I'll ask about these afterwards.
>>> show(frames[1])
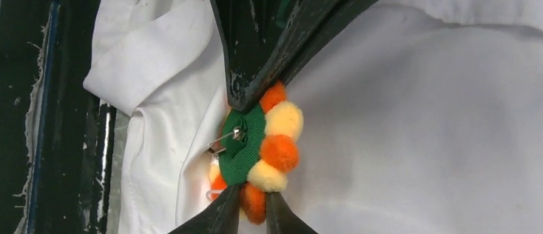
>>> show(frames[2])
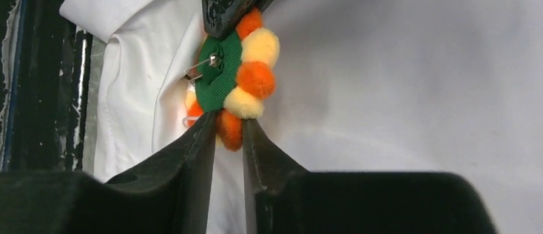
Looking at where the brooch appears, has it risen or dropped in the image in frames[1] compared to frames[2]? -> dropped
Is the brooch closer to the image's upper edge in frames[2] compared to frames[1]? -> yes
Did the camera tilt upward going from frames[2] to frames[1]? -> yes
